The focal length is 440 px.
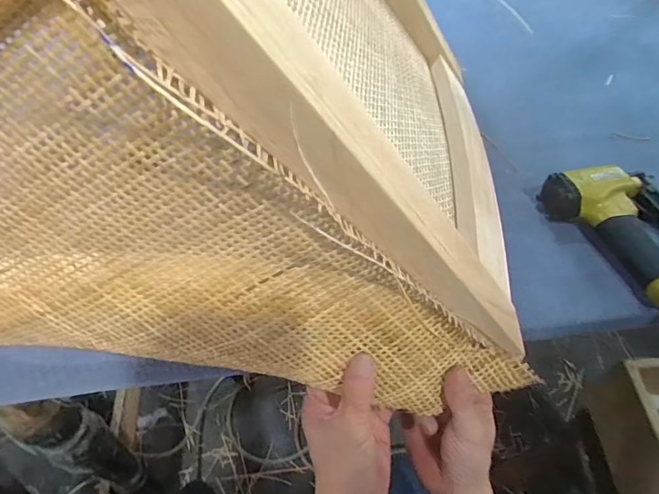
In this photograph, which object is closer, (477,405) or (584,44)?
(477,405)

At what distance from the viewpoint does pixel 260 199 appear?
9.67 inches

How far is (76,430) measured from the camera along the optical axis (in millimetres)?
642

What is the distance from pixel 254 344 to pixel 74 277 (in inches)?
4.78

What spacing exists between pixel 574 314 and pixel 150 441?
100.9 centimetres

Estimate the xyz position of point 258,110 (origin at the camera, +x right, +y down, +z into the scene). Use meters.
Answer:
(-0.031, -0.061, 0.200)

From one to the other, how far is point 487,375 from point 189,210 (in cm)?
27.2

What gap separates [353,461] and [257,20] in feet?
0.929

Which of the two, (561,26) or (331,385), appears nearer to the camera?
(331,385)

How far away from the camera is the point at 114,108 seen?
0.684ft

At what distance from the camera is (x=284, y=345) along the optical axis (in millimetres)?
320

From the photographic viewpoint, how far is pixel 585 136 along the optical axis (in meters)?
0.778

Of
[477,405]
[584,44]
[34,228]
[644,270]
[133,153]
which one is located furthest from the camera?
[584,44]

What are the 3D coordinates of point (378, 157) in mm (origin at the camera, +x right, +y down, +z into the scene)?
(26, -48, 236)

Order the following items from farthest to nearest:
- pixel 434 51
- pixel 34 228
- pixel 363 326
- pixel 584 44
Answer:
pixel 584 44 > pixel 434 51 > pixel 363 326 > pixel 34 228

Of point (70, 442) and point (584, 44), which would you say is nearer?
point (70, 442)

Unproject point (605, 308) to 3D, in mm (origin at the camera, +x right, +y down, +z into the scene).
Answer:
(269, 60, 416)

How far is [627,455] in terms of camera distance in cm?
59.2

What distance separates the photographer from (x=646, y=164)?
0.612 metres

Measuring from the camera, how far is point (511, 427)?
108.7 cm

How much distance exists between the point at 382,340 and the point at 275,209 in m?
0.137

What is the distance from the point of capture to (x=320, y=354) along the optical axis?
1.072 feet

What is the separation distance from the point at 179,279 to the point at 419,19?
468mm
